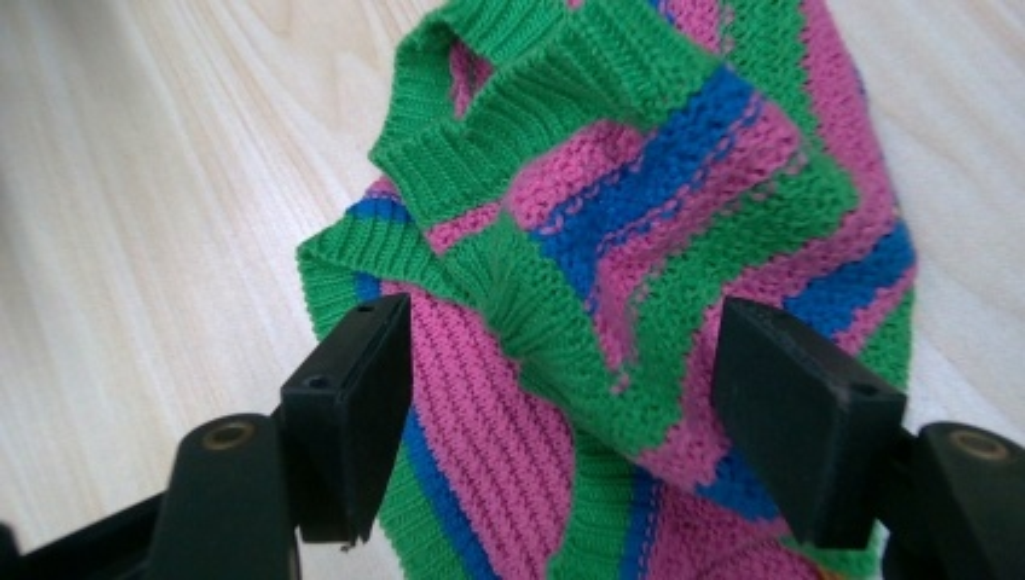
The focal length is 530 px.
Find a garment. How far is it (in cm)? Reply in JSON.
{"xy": [627, 158], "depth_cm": 10.1}
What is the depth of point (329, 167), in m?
0.172
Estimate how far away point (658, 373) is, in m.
0.102
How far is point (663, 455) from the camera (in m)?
0.102
